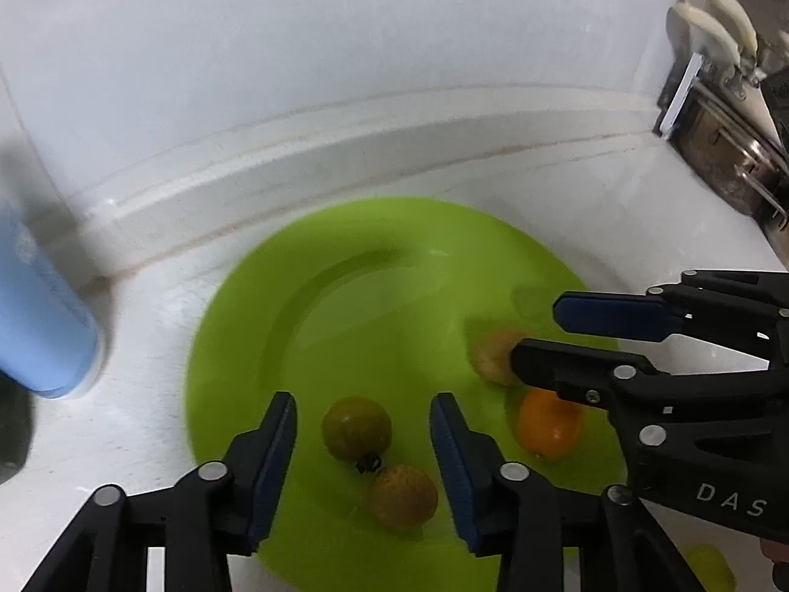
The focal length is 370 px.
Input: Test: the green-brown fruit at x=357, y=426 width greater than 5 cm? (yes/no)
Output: No
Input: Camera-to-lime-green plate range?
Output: 20.3 cm
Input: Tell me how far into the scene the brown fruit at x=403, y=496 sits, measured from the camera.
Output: 12.4 cm
